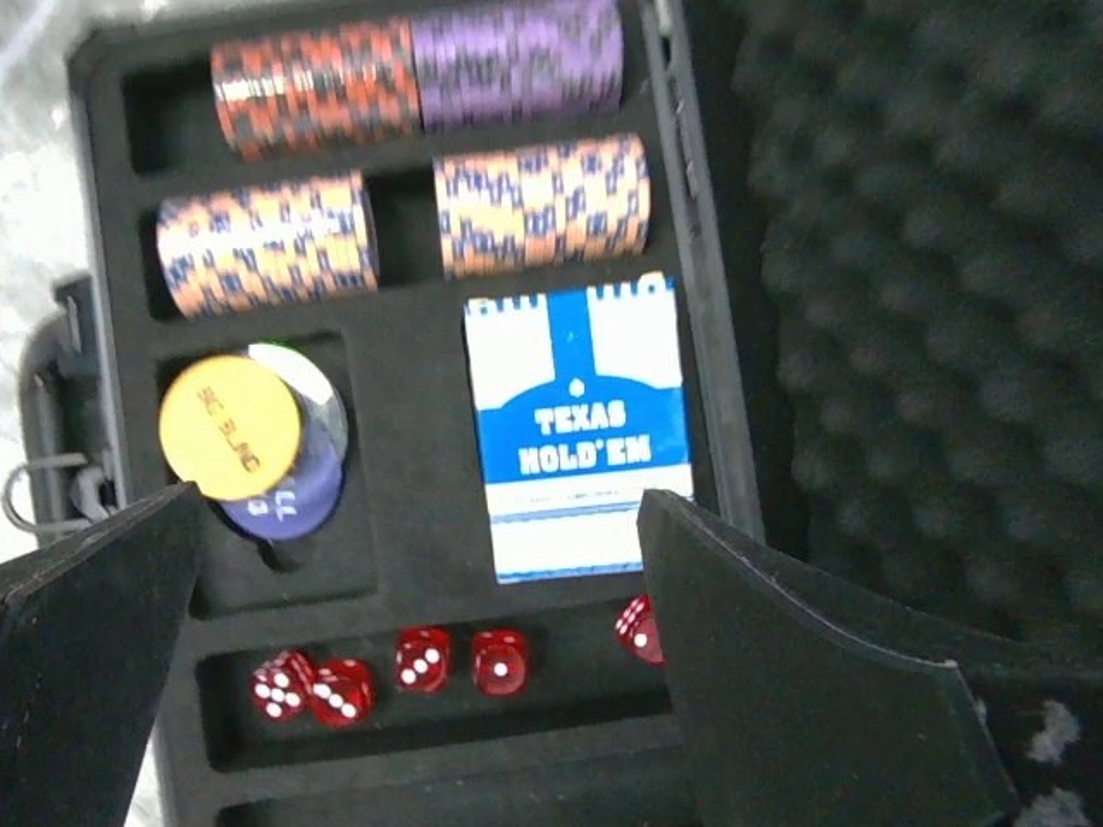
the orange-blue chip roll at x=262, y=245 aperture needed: 4 cm
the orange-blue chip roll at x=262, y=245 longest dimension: 7 cm
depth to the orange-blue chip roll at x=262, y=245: 24 cm
